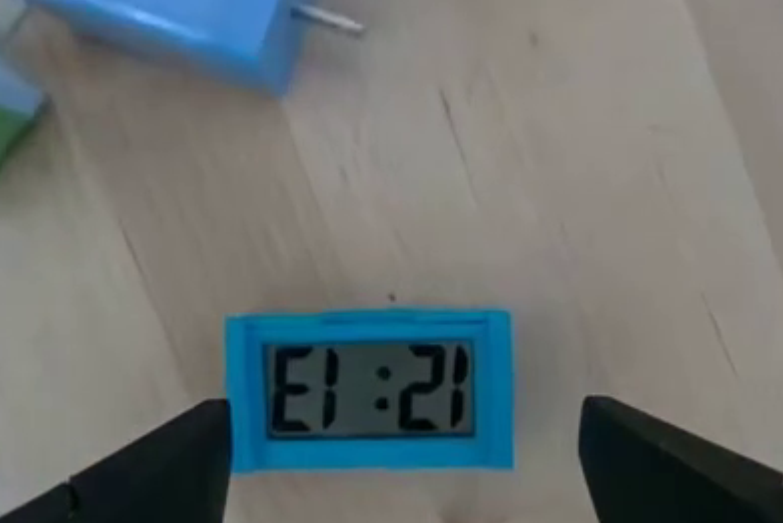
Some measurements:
Prompt: Suppose someone pokes the blue plug so it slides right in the picture; does it go toward the centre or away from the centre of the frame?
Response: toward the centre

Prompt: Moving the blue plug away from the photo's centre by pulling: which side is the puller on, right or left?
Response: left

